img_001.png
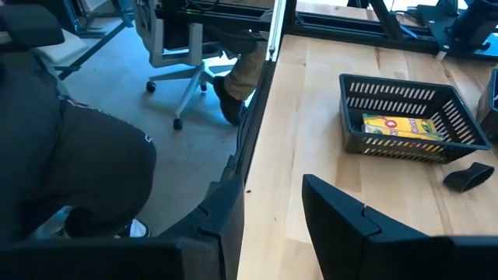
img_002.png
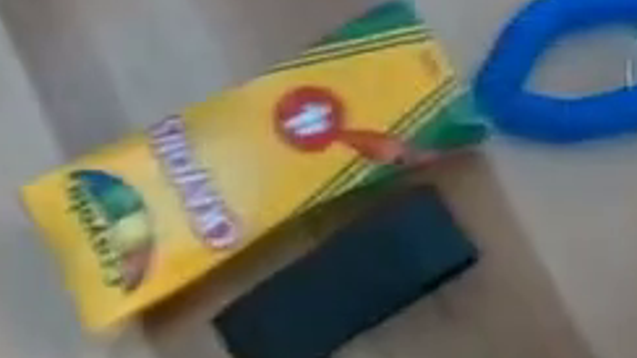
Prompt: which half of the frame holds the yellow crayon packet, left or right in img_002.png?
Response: left

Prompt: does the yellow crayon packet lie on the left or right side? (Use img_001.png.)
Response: right

